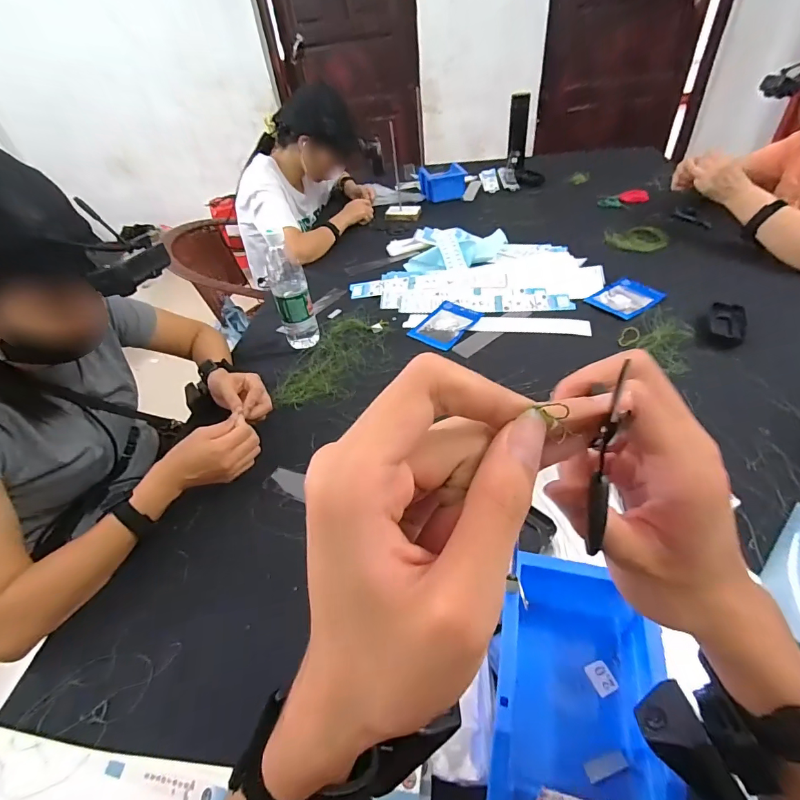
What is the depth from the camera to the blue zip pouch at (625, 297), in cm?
84.9
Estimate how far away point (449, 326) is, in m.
0.835
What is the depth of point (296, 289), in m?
0.757
